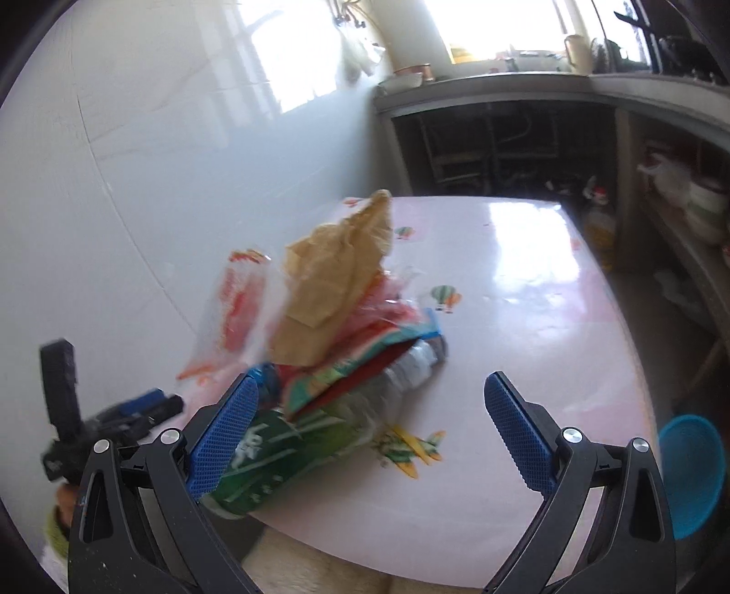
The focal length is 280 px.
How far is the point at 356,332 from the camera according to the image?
221 millimetres

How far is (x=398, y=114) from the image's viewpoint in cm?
100.9

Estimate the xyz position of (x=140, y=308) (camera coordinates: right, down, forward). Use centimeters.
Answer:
(-38.0, 1.2, 34.2)

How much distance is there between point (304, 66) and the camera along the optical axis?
61.8 cm

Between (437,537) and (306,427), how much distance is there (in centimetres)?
13.4

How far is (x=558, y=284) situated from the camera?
301 mm

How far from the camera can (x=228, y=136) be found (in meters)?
0.460

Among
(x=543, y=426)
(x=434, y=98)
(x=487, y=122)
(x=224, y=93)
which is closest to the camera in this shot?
(x=543, y=426)

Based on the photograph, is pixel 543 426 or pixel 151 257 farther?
pixel 151 257

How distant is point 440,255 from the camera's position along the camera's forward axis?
43.1 centimetres

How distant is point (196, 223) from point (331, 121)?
1.872 feet

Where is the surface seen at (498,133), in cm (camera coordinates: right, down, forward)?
(62.5, -83.6, 112.0)

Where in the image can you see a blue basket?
(694, 471)

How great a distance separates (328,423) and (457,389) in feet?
0.408

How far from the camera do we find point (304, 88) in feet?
2.091

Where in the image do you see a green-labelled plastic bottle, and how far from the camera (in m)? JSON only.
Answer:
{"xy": [297, 448], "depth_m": 0.191}

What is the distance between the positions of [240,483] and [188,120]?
1.931 feet

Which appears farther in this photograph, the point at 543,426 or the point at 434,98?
the point at 434,98

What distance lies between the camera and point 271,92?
0.536 metres
